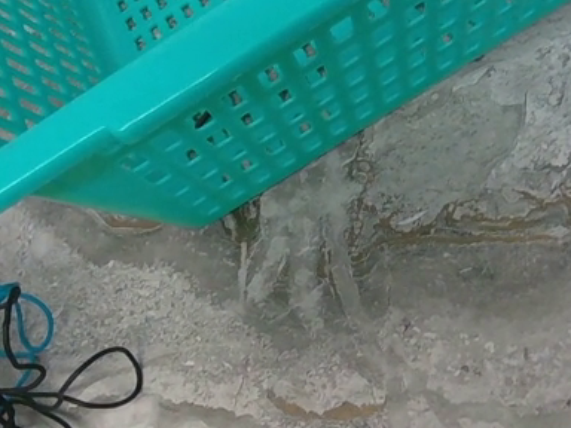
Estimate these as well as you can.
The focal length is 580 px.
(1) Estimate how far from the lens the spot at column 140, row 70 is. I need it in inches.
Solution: 4.7 inches.
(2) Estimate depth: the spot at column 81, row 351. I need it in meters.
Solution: The spot at column 81, row 351 sits about 0.226 meters away.
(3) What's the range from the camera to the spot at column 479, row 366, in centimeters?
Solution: About 17.2 centimeters.
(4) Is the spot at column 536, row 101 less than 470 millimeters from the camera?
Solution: yes
